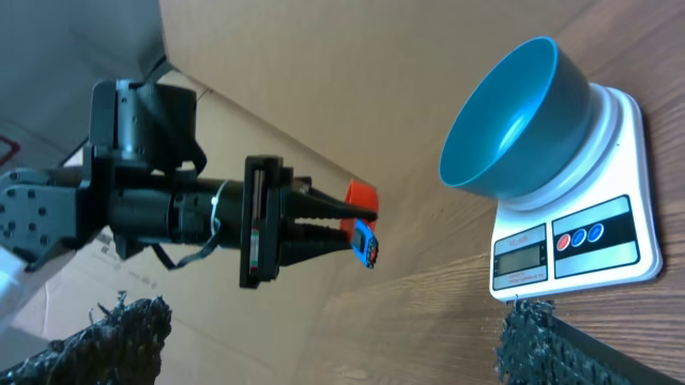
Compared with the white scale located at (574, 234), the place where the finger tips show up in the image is lower.
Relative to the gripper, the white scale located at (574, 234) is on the right.
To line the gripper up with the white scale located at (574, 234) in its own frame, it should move 196 millimeters right and 83 millimeters down.
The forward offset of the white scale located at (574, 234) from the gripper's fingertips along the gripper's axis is 179 millimeters.
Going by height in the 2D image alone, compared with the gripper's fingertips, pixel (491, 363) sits lower.
